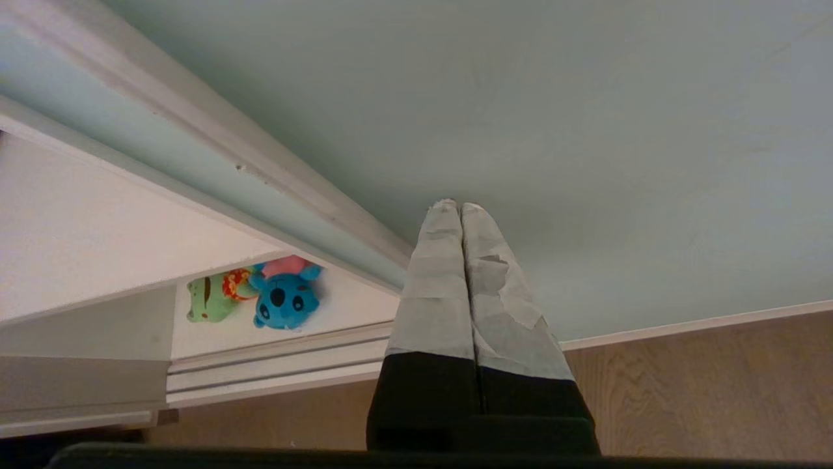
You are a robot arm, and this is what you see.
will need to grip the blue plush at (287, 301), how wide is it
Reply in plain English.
Probably around 120 mm.
